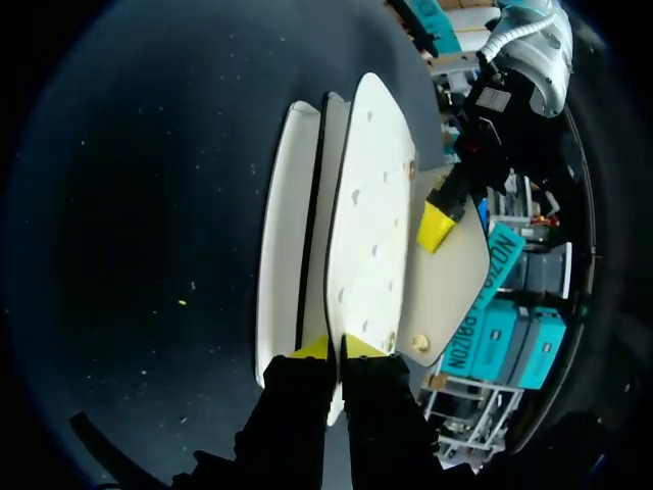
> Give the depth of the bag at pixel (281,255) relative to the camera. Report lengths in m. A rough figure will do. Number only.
0.13
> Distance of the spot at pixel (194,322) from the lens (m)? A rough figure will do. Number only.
0.09
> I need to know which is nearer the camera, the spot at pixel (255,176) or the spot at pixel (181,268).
spot at pixel (181,268)
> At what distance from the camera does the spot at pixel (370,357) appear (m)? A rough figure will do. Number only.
0.08
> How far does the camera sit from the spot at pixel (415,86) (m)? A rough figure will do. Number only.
0.34
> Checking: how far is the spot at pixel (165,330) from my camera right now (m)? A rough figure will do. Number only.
0.07
